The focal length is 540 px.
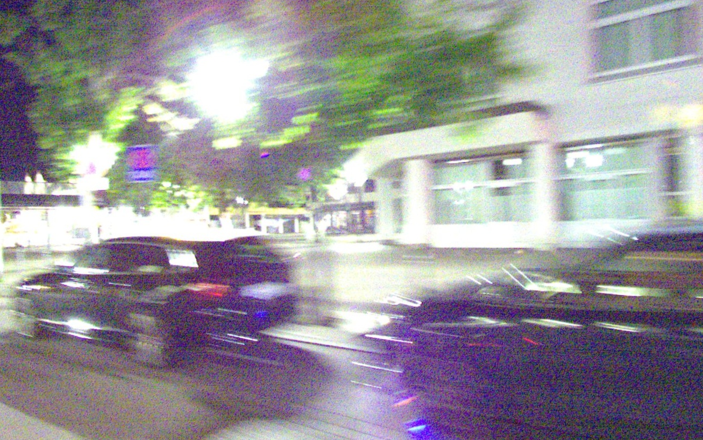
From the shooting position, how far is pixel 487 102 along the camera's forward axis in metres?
6.55

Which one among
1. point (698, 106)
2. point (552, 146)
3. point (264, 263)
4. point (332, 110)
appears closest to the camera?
point (264, 263)

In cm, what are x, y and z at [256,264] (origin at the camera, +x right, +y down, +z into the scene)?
(-103, 47, 570)

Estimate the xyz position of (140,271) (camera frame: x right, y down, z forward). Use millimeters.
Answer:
(-2371, 564, 5840)

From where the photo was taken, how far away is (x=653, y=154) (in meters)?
17.1

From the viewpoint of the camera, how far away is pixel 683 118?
1575cm

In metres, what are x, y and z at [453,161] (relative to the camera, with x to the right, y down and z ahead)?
(3.86, -2.17, 20.95)

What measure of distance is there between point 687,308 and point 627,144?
53.9 feet

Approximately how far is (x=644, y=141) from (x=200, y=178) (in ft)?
62.9

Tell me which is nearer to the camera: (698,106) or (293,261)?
(293,261)

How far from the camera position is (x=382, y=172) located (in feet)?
84.8

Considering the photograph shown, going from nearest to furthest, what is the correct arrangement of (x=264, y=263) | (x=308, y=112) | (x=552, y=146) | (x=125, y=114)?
1. (x=264, y=263)
2. (x=308, y=112)
3. (x=125, y=114)
4. (x=552, y=146)

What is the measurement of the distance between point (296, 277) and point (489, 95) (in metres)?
3.06

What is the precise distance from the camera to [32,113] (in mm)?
11190

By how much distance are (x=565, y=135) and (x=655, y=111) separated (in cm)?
248

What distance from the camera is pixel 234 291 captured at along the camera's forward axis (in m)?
5.38

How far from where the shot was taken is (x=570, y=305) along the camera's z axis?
11.5ft

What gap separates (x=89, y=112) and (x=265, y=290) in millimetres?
7619

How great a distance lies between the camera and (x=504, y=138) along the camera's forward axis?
690 inches

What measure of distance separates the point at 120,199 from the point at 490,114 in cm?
2483

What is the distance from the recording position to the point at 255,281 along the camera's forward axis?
19.1ft

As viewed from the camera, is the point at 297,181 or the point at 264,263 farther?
the point at 297,181

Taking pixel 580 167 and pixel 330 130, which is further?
pixel 580 167
